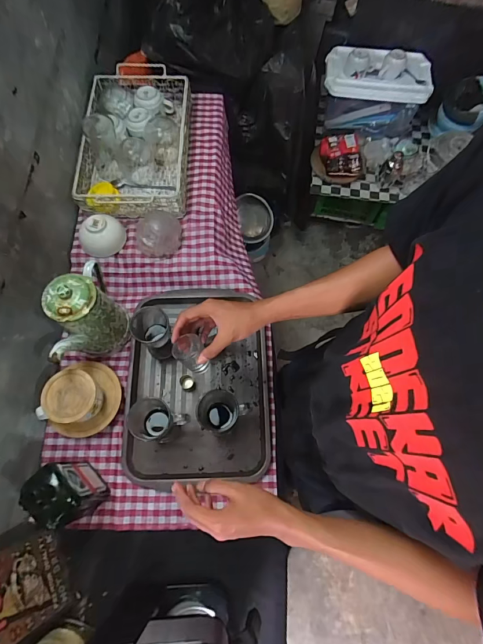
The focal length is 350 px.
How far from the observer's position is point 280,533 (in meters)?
0.45

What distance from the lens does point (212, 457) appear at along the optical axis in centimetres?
72.8

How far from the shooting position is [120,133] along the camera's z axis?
92.1cm

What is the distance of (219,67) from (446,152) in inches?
35.64

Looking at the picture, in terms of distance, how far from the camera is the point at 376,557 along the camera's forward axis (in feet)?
1.30

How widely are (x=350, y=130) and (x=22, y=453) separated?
5.153 feet

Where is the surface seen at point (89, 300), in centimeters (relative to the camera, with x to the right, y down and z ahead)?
(-27.8, -4.0, 63.6)

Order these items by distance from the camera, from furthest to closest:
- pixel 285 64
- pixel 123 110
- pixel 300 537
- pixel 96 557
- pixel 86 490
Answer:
1. pixel 285 64
2. pixel 123 110
3. pixel 96 557
4. pixel 86 490
5. pixel 300 537

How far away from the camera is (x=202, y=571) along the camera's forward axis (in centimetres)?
65.8

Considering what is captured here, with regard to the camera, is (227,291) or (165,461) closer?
(165,461)

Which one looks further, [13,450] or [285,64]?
[285,64]

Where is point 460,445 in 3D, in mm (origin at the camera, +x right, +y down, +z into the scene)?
(145, 82, 230)

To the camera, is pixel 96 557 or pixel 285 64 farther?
pixel 285 64

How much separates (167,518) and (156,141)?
0.91 meters

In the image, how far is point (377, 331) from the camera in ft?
1.09

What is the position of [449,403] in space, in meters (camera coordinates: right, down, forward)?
(0.140, 0.055, 0.234)

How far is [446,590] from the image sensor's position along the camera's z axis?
363 millimetres

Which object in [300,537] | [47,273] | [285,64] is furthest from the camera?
[285,64]

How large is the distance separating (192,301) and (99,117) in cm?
48.5

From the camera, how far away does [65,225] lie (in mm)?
845

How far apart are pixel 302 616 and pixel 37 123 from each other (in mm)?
1649

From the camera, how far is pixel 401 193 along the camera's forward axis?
4.582ft

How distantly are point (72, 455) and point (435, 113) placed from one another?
71.94 inches
